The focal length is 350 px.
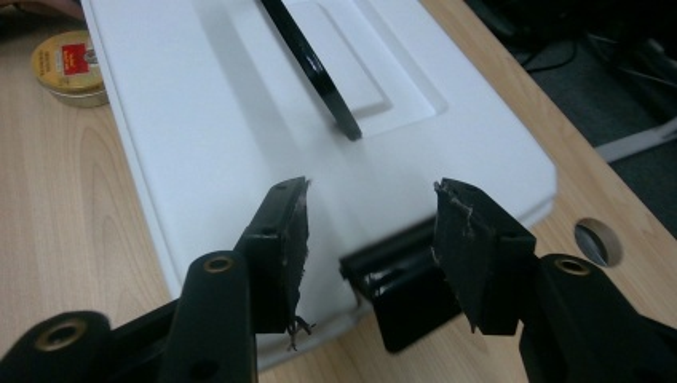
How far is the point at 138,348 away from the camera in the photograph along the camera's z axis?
6.1cm

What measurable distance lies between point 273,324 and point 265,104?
0.345 ft

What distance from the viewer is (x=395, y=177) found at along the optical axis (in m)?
0.149

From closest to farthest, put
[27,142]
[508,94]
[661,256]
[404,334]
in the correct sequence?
[404,334], [27,142], [661,256], [508,94]

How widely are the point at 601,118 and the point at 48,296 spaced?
170.4 centimetres

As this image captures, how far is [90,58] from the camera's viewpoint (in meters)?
0.296

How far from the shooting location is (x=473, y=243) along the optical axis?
0.079 m

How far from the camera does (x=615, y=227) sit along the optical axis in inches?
13.52

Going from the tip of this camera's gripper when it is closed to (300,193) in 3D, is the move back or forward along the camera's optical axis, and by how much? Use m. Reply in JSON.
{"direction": "back", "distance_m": 0.019}

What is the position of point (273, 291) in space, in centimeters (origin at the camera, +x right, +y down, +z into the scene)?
(-1.4, 2.1, 7.4)

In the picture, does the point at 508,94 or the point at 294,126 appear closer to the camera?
the point at 294,126

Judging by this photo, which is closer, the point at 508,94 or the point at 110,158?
the point at 110,158

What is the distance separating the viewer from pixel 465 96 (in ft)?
0.589

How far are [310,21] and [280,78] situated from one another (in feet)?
0.165

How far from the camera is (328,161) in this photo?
0.479 feet

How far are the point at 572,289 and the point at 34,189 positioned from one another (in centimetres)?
33.9

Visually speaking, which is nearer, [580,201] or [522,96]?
[580,201]

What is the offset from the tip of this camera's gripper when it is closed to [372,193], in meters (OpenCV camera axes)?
(0.006, -0.005, 0.031)

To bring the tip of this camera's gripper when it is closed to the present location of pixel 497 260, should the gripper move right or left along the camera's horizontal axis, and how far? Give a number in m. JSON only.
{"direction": "right", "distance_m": 0.024}

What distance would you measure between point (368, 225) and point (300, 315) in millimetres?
44

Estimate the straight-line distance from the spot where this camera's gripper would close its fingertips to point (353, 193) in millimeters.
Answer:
30

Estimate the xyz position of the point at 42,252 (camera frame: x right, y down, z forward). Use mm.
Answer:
(-208, 44, 242)

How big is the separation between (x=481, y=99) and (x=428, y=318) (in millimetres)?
117

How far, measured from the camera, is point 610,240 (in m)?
0.336

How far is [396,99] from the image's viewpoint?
177 mm

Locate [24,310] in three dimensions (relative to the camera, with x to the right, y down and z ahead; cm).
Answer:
(-20.4, 7.8, 22.5)

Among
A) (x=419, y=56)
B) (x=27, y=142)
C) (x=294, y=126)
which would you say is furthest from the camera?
(x=27, y=142)
